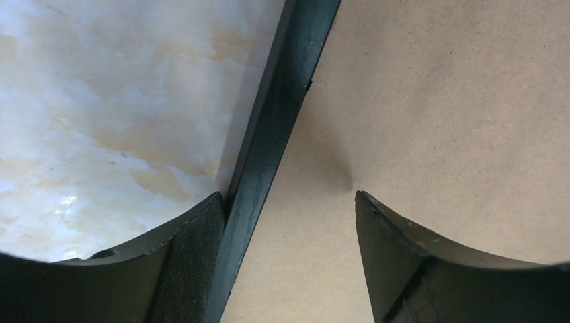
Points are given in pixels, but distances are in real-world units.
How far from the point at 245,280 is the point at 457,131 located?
15.1cm

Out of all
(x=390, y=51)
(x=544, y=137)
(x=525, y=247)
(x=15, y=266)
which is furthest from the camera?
(x=525, y=247)

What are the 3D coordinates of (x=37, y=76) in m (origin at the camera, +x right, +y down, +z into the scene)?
(-0.092, -0.031, 0.104)

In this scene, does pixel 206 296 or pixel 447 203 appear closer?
pixel 206 296

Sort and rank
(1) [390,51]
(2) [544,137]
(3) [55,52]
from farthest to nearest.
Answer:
1. (2) [544,137]
2. (1) [390,51]
3. (3) [55,52]

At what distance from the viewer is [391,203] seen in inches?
6.84

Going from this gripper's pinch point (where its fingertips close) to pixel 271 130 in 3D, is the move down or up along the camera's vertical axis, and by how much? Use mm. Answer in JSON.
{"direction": "up", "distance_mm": 33}

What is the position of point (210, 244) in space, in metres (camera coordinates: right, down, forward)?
(-0.033, 0.035, 0.121)

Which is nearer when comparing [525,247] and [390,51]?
[390,51]

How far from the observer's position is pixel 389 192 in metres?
0.169

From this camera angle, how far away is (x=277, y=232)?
16.7cm

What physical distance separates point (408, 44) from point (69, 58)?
0.438ft

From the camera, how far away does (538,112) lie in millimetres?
161

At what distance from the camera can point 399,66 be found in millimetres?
130

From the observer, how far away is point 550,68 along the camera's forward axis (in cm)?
14.8

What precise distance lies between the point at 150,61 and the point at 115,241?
9.9 centimetres

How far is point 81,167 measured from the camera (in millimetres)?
126

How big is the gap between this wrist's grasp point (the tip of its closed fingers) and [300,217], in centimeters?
2.1

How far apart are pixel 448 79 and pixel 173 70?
0.411ft

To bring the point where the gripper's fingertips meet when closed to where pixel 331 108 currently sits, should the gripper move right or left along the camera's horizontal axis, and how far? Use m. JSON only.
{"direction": "right", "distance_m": 0.019}

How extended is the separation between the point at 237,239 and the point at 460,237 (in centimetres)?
15.5

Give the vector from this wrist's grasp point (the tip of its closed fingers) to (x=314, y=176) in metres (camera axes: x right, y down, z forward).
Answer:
(0.013, -0.011, 0.003)

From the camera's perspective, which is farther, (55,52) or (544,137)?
(544,137)

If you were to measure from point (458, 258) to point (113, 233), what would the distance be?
0.508 feet

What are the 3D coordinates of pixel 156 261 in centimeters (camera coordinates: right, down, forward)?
(-3.3, 2.5, 7.2)

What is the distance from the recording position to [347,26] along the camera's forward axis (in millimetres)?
116

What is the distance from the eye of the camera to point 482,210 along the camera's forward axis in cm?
19.4
